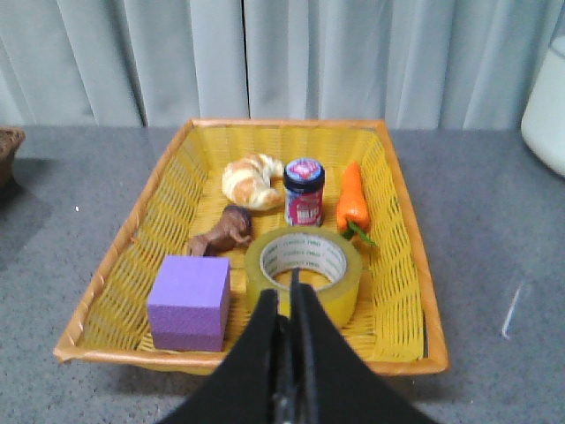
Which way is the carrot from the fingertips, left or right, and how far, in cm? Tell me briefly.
Best guess: 8 cm to the right.
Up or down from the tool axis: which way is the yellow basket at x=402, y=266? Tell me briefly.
Move the gripper down.
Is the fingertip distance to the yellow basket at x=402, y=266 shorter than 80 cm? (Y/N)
Y.
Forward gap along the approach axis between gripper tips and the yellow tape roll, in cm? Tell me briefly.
Around 32 cm to go.
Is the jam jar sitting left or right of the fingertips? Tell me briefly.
I'm going with right.
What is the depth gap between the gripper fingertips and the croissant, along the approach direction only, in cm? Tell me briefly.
41 cm along the approach axis.
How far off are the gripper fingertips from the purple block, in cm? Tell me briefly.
Estimated at 26 cm.
